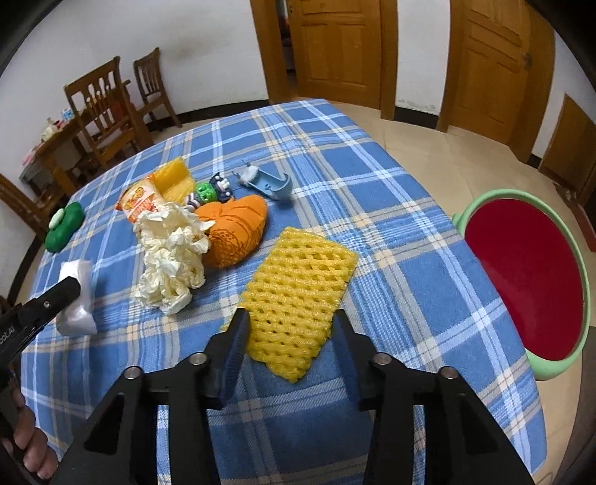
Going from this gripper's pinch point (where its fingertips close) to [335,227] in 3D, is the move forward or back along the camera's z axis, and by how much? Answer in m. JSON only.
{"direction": "forward", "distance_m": 0.035}

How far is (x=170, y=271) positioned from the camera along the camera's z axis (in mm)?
111

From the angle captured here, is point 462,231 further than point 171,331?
Yes

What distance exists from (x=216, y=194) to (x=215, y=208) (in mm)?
28

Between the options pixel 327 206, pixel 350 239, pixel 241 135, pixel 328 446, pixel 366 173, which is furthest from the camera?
pixel 241 135

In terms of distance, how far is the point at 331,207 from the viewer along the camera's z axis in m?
0.176

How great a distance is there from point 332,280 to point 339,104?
78.67 inches

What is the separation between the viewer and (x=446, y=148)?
1.159 m

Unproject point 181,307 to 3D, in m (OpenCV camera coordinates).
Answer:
(-0.069, 0.032, 0.128)

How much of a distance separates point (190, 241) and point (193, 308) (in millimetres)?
49

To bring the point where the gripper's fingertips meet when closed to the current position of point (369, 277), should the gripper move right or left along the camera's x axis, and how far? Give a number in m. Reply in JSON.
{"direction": "right", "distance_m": 0.047}

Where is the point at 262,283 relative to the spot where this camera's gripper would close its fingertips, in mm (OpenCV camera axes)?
(-19, -20, 3)

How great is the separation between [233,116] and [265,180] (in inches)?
8.93

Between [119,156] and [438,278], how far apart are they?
206.8 centimetres

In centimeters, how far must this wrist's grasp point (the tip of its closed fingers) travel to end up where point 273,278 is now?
2.7

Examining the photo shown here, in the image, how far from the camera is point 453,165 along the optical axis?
41.52 inches

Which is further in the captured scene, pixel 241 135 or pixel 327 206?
pixel 241 135

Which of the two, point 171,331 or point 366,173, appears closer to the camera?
point 171,331

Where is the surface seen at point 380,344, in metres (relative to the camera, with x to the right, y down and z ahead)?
(0.048, 0.049, 0.114)

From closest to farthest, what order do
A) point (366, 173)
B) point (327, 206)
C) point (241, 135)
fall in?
point (327, 206) → point (366, 173) → point (241, 135)

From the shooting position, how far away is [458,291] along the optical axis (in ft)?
0.400

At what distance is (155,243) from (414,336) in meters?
0.165

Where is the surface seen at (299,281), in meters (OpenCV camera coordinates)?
(0.003, 0.015, 0.130)

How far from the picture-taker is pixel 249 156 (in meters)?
0.237

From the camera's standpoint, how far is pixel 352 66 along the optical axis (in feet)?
4.340

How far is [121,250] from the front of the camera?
7.29 inches

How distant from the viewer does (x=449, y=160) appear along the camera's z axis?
1.080 m
